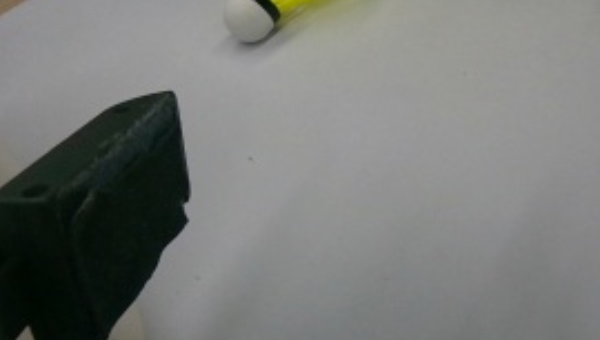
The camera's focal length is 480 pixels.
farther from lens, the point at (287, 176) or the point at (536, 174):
The point at (287, 176)
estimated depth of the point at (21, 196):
70 mm
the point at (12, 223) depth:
70 mm
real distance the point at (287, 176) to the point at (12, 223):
126 mm
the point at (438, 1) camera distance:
245 mm
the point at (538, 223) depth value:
148 mm
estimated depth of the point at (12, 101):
287 mm
